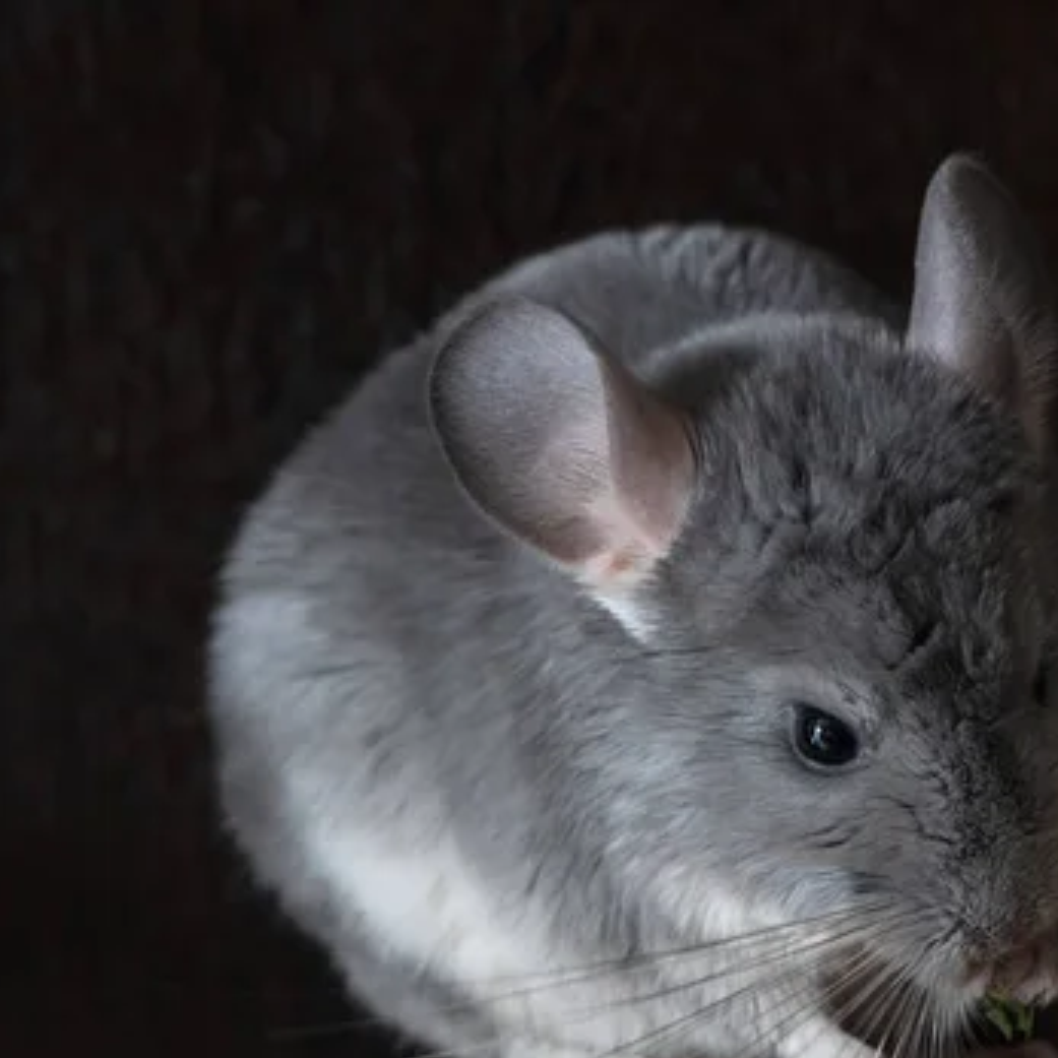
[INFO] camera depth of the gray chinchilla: 62 cm
